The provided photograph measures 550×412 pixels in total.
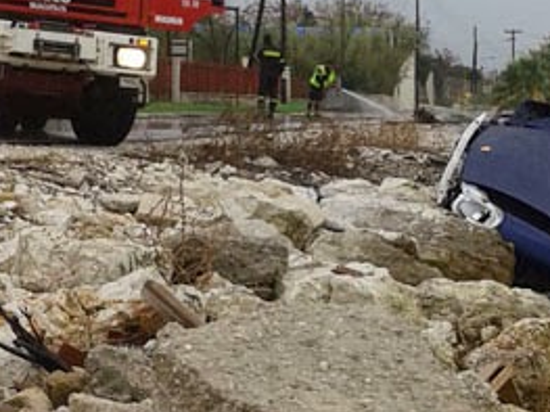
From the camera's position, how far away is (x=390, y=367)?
4.13 m

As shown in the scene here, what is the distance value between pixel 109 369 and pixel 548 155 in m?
5.15

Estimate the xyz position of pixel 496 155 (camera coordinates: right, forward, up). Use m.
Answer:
(1.50, 9.35, 0.34)

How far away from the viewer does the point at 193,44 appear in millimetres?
57997

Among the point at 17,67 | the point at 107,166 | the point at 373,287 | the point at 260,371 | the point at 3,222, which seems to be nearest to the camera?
the point at 260,371

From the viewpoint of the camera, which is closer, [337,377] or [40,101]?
[337,377]

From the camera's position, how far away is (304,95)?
6071 centimetres

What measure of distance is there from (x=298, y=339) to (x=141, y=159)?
27.0ft

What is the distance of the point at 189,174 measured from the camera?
37.4 ft

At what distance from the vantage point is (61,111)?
1540cm

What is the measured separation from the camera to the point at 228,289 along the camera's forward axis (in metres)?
6.44

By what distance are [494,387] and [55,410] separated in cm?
165

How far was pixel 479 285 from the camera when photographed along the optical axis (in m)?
7.27

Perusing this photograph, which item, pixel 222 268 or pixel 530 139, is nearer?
pixel 222 268

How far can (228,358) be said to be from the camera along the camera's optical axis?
395 cm

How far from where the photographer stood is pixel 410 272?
8.00 meters

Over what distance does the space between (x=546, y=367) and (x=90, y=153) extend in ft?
23.2

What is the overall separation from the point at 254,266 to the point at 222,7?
891cm

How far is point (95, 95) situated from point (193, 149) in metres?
1.75

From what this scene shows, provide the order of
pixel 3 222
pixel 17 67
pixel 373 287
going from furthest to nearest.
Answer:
pixel 17 67 > pixel 3 222 > pixel 373 287

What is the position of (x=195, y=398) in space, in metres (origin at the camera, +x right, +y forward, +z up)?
(-0.21, 3.77, -0.52)

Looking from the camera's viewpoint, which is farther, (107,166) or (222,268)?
(107,166)

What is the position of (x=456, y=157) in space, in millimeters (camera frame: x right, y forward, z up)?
(1294, 9859, 342)
